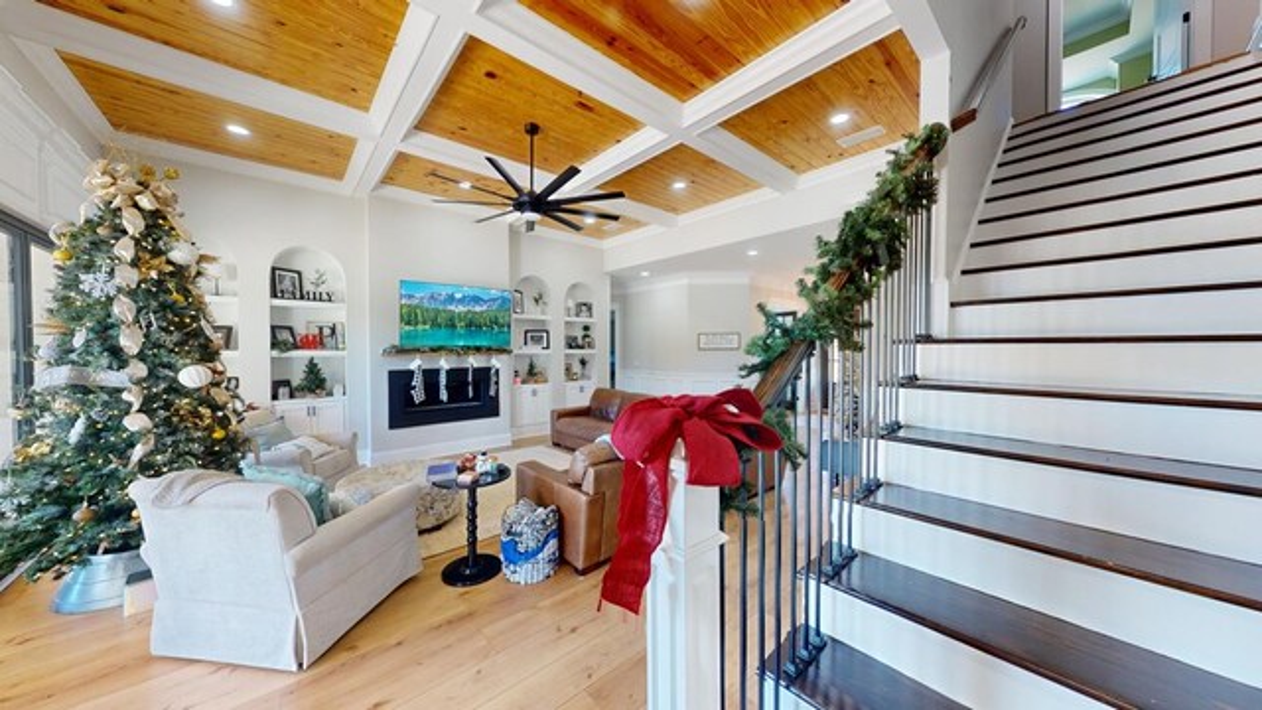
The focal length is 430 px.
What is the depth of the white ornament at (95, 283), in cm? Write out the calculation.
Endpoints: (79, 285), (116, 285)
Physical span ≈ 19.4 cm
Span in pixels = 116 - 79 = 37 px
Distance from the camera = focal length * physical span / span in pixels = 430 * 19.4 / 37 = 225.5 cm
